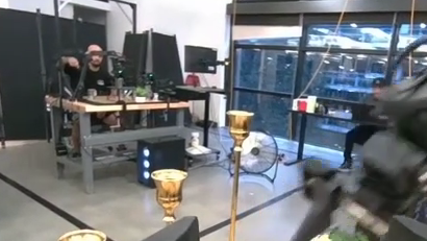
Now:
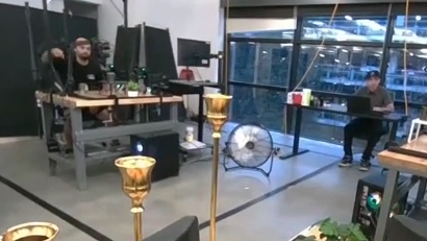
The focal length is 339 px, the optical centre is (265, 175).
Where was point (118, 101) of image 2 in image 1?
[126, 107]
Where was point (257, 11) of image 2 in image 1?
[263, 19]
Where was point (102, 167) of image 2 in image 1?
[109, 171]
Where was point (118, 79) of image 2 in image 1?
[126, 85]
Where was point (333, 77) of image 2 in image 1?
[338, 84]
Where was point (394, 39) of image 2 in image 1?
[399, 46]
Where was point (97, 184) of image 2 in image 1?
[103, 187]
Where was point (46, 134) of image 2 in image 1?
[54, 137]
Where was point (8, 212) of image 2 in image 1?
[17, 214]
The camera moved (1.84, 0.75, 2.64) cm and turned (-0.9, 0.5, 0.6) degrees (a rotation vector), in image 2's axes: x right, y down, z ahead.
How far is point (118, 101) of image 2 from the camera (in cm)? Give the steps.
Same point in image 1: (126, 107)
Lens distortion: small
Corrected for the turn = (126, 107) rotated by (0.9, -0.5, -0.6) degrees = (121, 103)
Shift in x = 121 − 118 = 3 px, too small to triangulate
Depth by eye ≈ 327.2 cm
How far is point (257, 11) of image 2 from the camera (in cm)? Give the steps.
Same point in image 1: (263, 19)
Lens distortion: small
Corrected for the turn = (263, 19) rotated by (0.9, -0.5, -0.6) degrees = (258, 13)
Shift in y = 13 − 11 = 2 px, too small to triangulate
Depth by eye ≈ 515.0 cm
